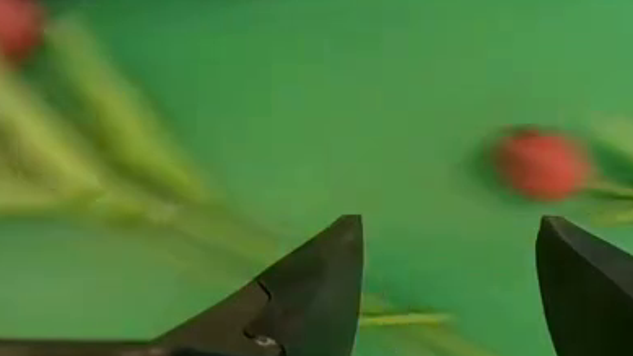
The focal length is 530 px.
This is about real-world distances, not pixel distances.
<question>Say how far the spot at pixel column 30, row 8 is from the spot at pixel column 140, row 17. Tell me briefly.</question>
<answer>Approximately 1.8 inches.</answer>
<question>What distance is the spot at pixel column 358, row 166 from the camera at? Tell me briefly.</question>
<answer>Depth: 10.4 inches.</answer>
<question>What distance is there between the spot at pixel column 104, row 140 and the spot at pixel column 358, row 166? Tell me briefly.</question>
<answer>Straight line: 4.6 inches.</answer>
<question>Give the 3D distance separating the spot at pixel column 355, row 103 and the spot at pixel column 134, row 73. Tell me briefly.</question>
<answer>Estimated: 4.3 inches.</answer>
<question>Tell me the distance from the viewpoint to the spot at pixel column 355, row 103. Answer in a sentence.</question>
<answer>Its depth is about 10.5 inches.</answer>
<question>Identify the one closer to the camera: the spot at pixel column 274, row 337 or the spot at pixel column 140, row 17. Answer in a sentence.</question>
<answer>That would be the spot at pixel column 274, row 337.</answer>
